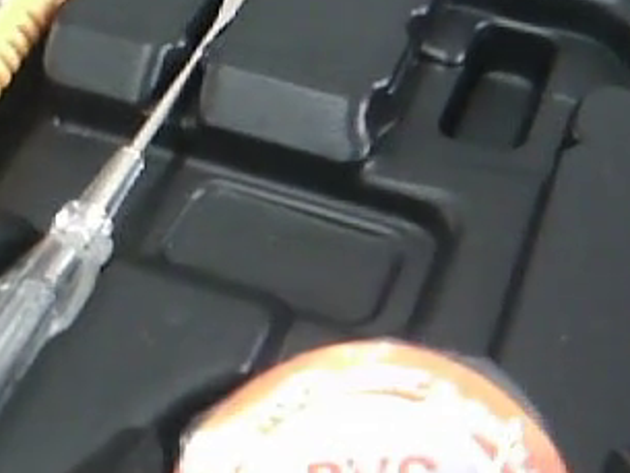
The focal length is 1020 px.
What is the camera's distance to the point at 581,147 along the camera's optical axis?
18.3 cm

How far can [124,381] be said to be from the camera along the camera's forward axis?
15.2cm

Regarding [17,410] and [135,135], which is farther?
[135,135]

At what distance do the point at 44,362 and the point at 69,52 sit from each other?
2.85 inches

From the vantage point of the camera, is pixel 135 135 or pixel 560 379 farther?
pixel 135 135

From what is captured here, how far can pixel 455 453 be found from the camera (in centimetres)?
10.8

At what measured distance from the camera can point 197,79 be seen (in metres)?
0.200

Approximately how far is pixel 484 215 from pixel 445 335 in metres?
0.027

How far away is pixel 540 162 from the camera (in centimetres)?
19.0

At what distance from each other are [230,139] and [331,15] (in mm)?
34

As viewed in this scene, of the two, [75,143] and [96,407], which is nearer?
[96,407]

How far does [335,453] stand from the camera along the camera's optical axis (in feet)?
0.358

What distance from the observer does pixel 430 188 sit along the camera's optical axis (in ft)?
0.618

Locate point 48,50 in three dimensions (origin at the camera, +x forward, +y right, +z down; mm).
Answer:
(203, -52, -36)

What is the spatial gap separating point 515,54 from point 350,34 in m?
0.040

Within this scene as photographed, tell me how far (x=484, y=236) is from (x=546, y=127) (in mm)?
32

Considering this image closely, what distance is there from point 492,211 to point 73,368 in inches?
3.08

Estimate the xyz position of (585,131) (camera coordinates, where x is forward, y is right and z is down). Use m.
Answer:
(0.186, 0.050, -0.019)

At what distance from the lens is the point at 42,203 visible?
0.625ft

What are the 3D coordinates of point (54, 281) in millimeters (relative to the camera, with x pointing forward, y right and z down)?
(166, -42, 7)

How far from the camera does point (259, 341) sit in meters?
0.159
